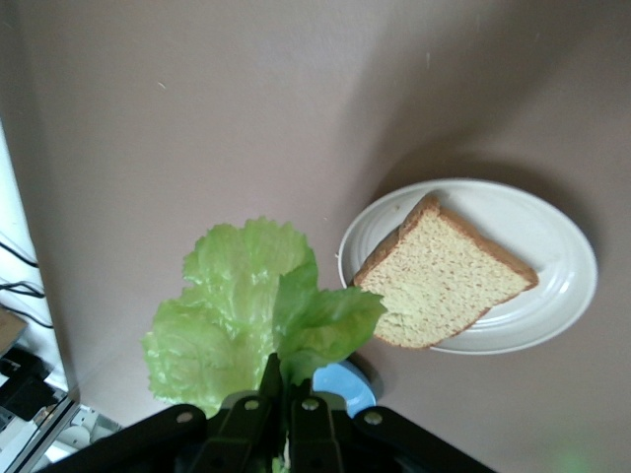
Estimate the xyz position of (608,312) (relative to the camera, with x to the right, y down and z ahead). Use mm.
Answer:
(246, 63, 319)

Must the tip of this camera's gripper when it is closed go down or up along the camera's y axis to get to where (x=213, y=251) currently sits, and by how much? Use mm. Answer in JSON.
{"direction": "up", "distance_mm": 54}

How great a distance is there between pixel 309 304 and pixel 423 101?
0.173 meters

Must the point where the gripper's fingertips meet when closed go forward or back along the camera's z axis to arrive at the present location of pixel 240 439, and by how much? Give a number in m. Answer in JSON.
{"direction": "back", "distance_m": 0.067}

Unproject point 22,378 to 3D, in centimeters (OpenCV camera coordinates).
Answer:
(-73.7, 35.1, 94.2)

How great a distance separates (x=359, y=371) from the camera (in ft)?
1.566

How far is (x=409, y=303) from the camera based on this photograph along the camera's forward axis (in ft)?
1.082

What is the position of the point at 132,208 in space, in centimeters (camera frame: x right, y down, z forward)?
(-20.8, -3.3, 42.7)

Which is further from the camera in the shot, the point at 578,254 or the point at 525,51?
the point at 578,254

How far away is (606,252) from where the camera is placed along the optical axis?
28.4 cm

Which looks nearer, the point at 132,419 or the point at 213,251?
the point at 213,251

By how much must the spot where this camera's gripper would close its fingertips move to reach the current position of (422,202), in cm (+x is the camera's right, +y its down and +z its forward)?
(8.8, -8.6, 11.7)

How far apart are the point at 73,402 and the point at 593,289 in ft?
4.258

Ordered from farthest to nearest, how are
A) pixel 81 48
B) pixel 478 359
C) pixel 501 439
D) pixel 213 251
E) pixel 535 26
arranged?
1. pixel 501 439
2. pixel 478 359
3. pixel 81 48
4. pixel 535 26
5. pixel 213 251

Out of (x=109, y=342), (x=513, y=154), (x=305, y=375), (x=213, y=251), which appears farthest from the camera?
(x=109, y=342)

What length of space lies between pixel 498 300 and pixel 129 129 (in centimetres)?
35.8

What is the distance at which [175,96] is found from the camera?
0.312 m

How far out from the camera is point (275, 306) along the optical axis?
0.147m

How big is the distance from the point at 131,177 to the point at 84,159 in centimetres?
5.6

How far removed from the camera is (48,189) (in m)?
0.455

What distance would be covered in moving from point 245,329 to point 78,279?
21.78 inches

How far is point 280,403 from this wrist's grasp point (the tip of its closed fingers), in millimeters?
34

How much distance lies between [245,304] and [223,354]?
0.024 meters

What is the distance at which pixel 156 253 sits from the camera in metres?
0.472

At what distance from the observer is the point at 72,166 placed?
412mm

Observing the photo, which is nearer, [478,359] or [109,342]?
[478,359]

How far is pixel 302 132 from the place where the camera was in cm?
29.8
